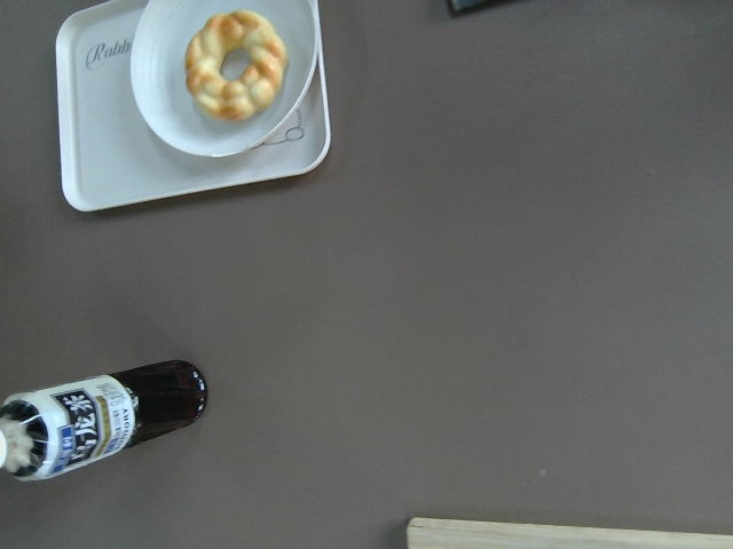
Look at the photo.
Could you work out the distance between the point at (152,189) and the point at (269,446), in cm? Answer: 28.5 cm.
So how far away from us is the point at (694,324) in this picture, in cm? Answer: 39.5 cm.
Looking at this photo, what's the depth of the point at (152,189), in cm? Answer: 54.4 cm.
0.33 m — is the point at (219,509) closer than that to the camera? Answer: No.
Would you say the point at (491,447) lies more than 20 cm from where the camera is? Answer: Yes.
